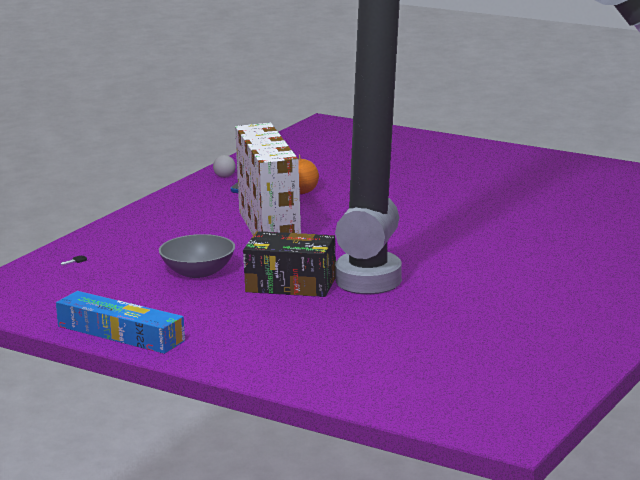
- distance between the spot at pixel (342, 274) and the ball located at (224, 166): 0.55m.
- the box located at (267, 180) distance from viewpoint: 2.50m.
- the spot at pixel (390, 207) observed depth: 2.40m.
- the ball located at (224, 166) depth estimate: 2.87m.
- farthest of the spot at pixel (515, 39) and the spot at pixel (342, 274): The spot at pixel (515, 39).
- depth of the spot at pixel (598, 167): 2.89m.
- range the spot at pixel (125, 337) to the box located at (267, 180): 0.39m.
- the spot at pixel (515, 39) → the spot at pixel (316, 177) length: 4.26m.
